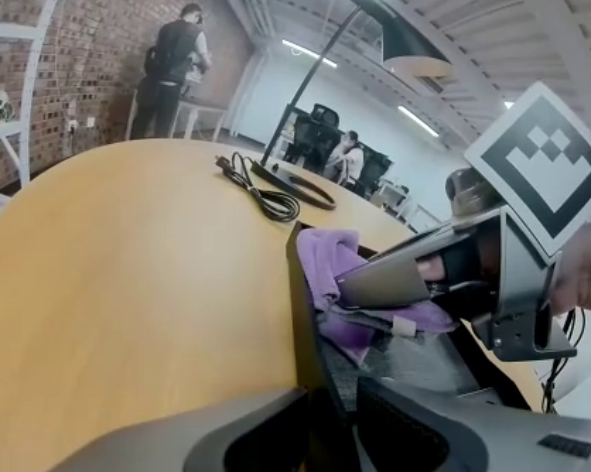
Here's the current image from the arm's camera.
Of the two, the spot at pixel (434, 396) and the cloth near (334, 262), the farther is the cloth near (334, 262).
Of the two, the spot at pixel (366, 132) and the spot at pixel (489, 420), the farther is the spot at pixel (366, 132).
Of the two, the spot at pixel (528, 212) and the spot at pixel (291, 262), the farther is the spot at pixel (291, 262).
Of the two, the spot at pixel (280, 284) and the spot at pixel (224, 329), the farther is the spot at pixel (280, 284).
